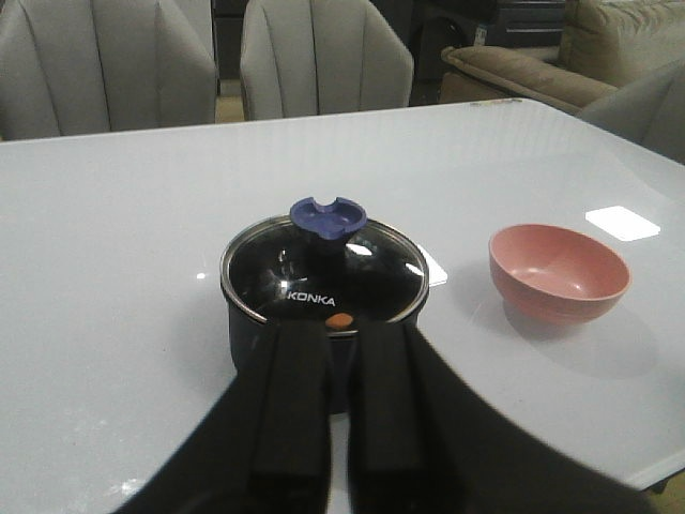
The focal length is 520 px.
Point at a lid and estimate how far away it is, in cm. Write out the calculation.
Position in the image: (286, 268)
Edges: (227, 248), (427, 280)
Size in the image = √((427 − 227)² + (280 − 248)²) = 203 px
Physical size ≈ 17.1 cm
Distance from the camera = focal length × physical size ÷ size in the image = 520 × 17.1 ÷ 203 = 43.8 cm
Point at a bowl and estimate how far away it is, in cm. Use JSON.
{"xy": [552, 272], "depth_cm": 57.4}
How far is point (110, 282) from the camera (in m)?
0.541
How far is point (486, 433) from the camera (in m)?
0.075
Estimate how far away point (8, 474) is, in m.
0.358
